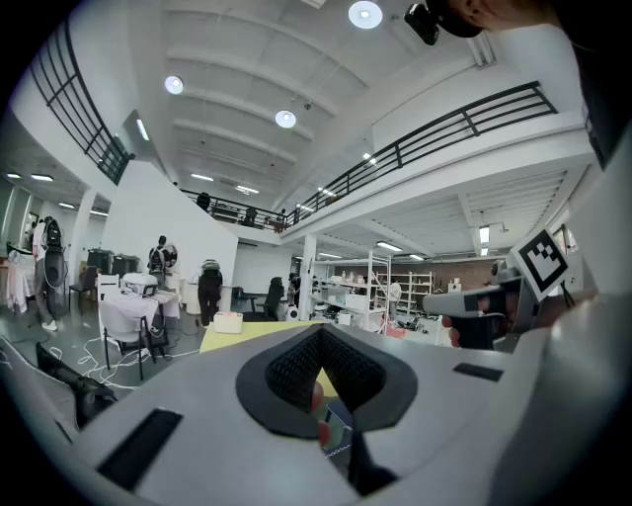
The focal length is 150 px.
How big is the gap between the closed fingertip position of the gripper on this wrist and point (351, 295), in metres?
2.498

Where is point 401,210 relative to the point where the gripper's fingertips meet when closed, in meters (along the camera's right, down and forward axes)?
(1.636, -0.865, 2.546)

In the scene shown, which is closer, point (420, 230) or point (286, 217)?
point (420, 230)

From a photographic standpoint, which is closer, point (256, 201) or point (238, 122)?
point (238, 122)

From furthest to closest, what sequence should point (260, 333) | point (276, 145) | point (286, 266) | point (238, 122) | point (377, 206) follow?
1. point (286, 266)
2. point (276, 145)
3. point (238, 122)
4. point (377, 206)
5. point (260, 333)

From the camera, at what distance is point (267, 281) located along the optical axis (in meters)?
6.482

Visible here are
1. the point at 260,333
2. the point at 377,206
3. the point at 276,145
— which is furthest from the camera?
the point at 276,145

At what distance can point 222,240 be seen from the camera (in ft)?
11.886

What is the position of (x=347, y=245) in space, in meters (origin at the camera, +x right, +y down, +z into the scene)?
(1.094, -0.213, 5.454)

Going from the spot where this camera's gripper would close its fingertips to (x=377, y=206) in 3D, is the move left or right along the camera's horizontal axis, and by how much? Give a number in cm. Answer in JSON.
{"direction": "right", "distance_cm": 95.0}

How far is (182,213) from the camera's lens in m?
3.014

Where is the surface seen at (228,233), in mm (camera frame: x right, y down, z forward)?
(-2431, -482, 3729)

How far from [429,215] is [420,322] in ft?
12.037

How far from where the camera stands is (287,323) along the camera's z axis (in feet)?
4.611

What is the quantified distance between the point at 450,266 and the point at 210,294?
7962 millimetres

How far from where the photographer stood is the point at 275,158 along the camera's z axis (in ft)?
19.523

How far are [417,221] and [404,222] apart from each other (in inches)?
11.62

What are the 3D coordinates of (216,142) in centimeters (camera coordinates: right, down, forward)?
(-421.8, -455.3, 473.9)

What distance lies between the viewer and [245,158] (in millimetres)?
5853

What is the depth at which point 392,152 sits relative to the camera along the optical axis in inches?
88.22

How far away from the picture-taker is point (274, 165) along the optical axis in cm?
597.4

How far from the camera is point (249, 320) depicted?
82.75 inches

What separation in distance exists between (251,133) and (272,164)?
152.0cm

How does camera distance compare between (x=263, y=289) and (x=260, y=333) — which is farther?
(x=263, y=289)

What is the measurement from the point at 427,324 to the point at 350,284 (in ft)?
13.212

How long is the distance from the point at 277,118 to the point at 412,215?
3.911 meters

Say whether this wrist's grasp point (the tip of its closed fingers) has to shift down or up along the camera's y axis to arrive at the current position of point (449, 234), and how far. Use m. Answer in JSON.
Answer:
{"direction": "up", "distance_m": 0.513}
